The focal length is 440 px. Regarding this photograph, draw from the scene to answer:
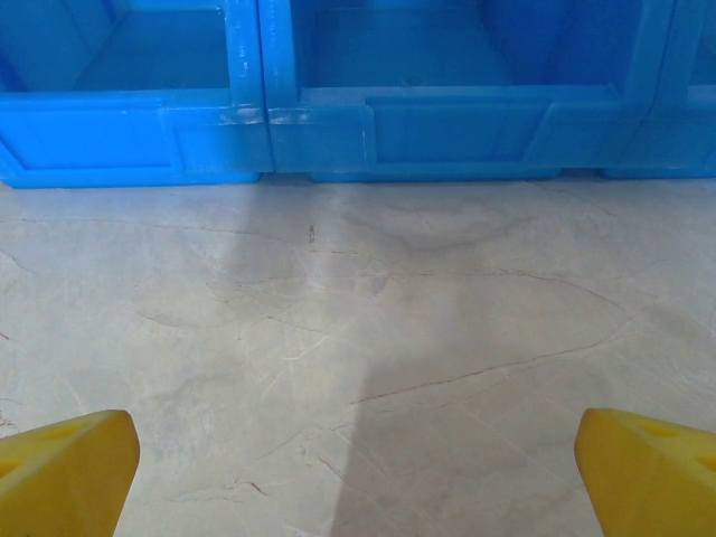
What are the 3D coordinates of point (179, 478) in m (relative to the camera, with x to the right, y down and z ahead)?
(-0.055, 0.066, 0.138)

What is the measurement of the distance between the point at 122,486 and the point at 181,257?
120 millimetres

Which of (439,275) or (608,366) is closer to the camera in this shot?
(608,366)

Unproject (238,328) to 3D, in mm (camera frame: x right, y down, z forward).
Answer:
(-44, 23, 172)

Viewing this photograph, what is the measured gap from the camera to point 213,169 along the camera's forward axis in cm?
19.3

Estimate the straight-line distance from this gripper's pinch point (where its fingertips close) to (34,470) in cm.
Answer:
5.6

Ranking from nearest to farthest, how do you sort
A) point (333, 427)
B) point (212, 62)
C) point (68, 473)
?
point (68, 473), point (333, 427), point (212, 62)

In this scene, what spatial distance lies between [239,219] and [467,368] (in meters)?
0.122

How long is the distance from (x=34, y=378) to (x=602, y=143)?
0.247 metres

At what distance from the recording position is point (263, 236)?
0.202 meters

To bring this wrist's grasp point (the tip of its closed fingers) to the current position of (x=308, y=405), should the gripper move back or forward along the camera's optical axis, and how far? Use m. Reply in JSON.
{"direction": "forward", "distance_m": 0.060}

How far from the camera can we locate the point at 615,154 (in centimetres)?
19.6

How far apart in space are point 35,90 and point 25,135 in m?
0.087

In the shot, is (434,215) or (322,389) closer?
(322,389)

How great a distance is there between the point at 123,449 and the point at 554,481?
125mm

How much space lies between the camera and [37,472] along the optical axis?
66mm

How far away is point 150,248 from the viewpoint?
0.648 feet

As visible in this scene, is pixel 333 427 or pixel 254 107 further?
pixel 254 107

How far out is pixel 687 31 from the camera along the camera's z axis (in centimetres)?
16.4

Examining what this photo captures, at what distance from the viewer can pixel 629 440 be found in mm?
77

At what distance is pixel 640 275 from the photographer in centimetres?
18.9

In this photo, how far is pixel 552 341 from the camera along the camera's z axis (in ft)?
0.555

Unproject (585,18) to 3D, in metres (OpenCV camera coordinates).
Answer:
(0.109, -0.117, 0.202)

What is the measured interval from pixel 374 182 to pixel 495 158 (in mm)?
61

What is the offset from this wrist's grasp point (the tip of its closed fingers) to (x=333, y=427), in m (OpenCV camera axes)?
(-0.007, 0.018, 0.056)

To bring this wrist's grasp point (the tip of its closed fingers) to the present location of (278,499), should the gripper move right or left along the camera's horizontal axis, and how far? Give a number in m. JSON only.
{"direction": "left", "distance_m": 0.024}

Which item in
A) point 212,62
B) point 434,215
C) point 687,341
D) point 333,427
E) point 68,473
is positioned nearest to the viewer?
point 68,473
